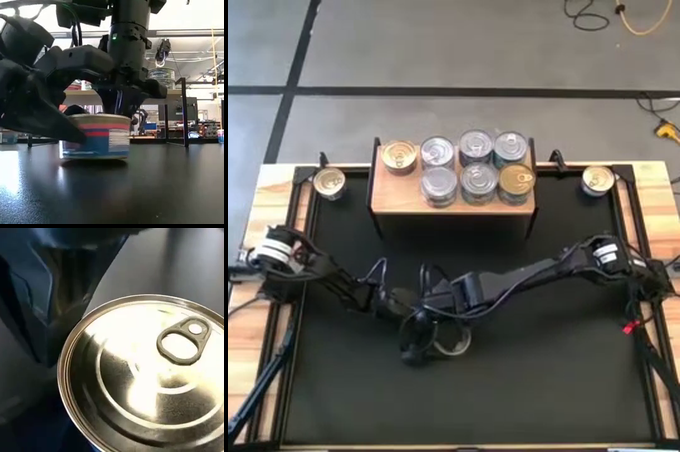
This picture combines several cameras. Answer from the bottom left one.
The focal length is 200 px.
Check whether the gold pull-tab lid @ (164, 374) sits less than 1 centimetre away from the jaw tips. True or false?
False.

